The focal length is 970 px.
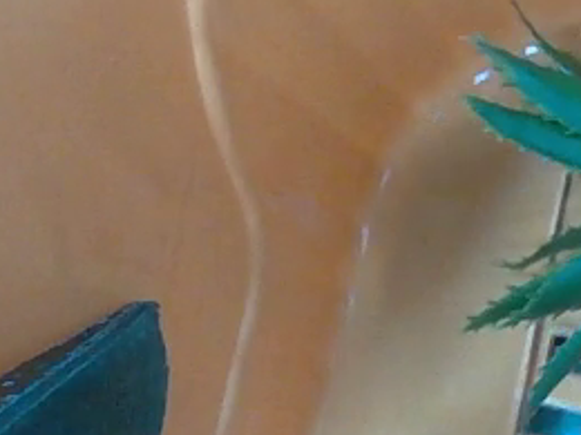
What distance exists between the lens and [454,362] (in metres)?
0.229

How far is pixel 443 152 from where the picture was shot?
0.239 m

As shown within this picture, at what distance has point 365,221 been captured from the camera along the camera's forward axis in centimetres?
24.0

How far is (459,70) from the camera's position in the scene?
237 mm

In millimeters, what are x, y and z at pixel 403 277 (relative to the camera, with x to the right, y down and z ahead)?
(28, 15, 238)

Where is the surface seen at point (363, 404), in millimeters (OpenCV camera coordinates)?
(18, 46, 236)

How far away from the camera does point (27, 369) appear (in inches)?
4.74

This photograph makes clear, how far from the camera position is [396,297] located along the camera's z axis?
0.238 m

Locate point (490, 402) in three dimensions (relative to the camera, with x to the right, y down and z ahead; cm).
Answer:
(4.8, 4.4, 22.5)

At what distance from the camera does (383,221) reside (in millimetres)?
242

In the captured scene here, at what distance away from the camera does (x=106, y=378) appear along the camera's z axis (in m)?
0.128

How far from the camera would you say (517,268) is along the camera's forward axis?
223 millimetres
